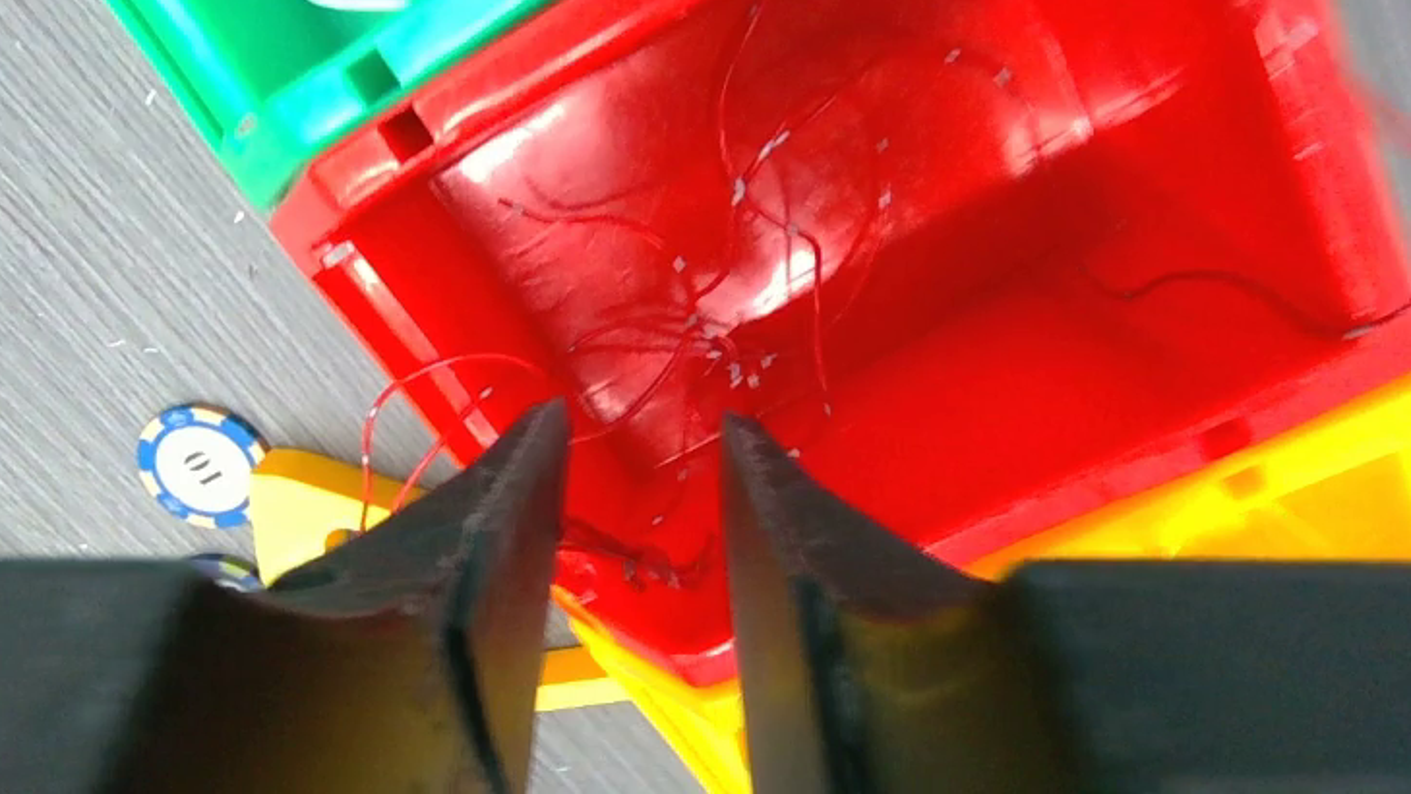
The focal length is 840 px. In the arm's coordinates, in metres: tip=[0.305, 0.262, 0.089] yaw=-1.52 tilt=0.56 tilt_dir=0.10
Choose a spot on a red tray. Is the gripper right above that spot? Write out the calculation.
Red tray: at (1322, 155)
Spot straight below the gripper: (655, 307)
Error right in the image ≈ 0.105 m
Error up in the image ≈ 0.049 m
Image right, in the arm's axes = (cos(yaw), sin(yaw)) = (cos(-1.52), sin(-1.52)) = (0.051, -0.999)
Image up, in the arm's axes = (-sin(yaw), cos(yaw)) = (0.999, 0.051)
Move = error right · image right + error up · image up = 0.105 · (0.051, -0.999) + 0.049 · (0.999, 0.051) = (0.054, -0.102) m
Goal = tip + move = (0.305, 0.262) + (0.054, -0.102) = (0.359, 0.160) m
Length of the move = √(0.054² + (-0.102)²) = 0.115 m
Lined up (within 0.02 m)? 0.115 ≥ 0.02, so no
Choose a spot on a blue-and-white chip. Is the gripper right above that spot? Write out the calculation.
Blue-and-white chip: at (200, 461)
Spot straight below the gripper: (655, 307)
Error right in the image ≈ -0.132 m
Error up in the image ≈ -0.049 m
Image right, in the arm's axes = (cos(yaw), sin(yaw)) = (cos(-1.52), sin(-1.52)) = (0.051, -0.999)
Image up, in the arm's axes = (-sin(yaw), cos(yaw)) = (0.999, 0.051)
Move = error right · image right + error up · image up = -0.132 · (0.051, -0.999) + (-0.049) · (0.999, 0.051) = (-0.056, 0.129) m
Goal = tip + move = (0.305, 0.262) + (-0.056, 0.129) = (0.249, 0.391) m
Length of the move = √((-0.056)² + 0.129²) = 0.141 m
Lined up (within 0.02 m)? 0.141 ≥ 0.02, so no
